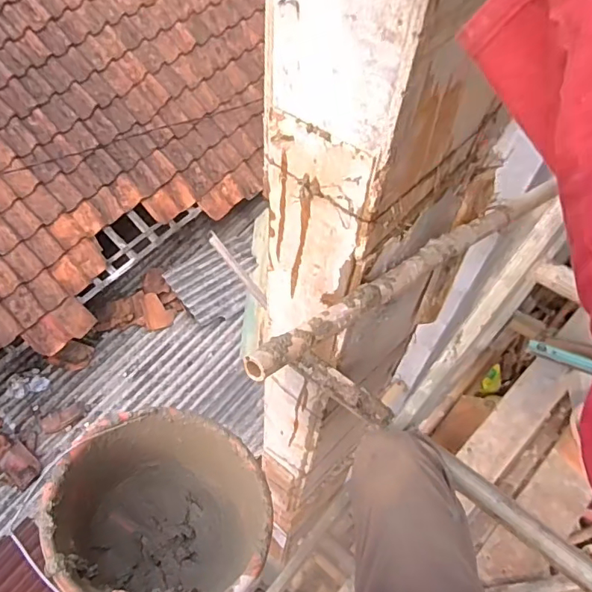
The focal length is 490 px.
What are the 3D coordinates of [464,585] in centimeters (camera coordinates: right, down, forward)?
(20.1, 35.1, 58.0)

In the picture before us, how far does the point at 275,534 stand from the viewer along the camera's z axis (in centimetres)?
229.1

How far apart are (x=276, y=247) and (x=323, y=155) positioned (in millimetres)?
225

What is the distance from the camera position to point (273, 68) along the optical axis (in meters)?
0.607

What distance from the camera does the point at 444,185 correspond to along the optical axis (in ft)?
2.648

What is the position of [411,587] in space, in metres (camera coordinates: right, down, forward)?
(0.140, 0.357, 0.579)

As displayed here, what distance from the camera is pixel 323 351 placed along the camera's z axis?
0.930 meters

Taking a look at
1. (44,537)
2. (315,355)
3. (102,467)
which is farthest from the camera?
(315,355)

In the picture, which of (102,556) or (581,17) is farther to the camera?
(102,556)

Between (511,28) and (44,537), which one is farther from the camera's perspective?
(44,537)

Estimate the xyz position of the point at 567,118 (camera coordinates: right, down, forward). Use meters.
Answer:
(0.148, -0.095, 0.316)

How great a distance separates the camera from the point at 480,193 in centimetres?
93.5

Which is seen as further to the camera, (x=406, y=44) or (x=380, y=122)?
(x=380, y=122)

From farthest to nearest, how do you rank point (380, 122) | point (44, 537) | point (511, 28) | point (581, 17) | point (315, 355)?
point (315, 355) > point (380, 122) > point (44, 537) > point (511, 28) > point (581, 17)

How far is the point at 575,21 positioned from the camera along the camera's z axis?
0.972 feet

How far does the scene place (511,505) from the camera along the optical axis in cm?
73.5

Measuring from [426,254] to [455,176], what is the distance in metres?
0.130

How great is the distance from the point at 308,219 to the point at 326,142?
0.132m

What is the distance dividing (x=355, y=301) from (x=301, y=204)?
0.508ft

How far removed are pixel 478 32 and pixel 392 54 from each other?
0.599 ft

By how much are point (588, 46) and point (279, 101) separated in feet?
1.291

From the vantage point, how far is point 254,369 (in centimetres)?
57.8

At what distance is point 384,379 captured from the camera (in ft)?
4.714
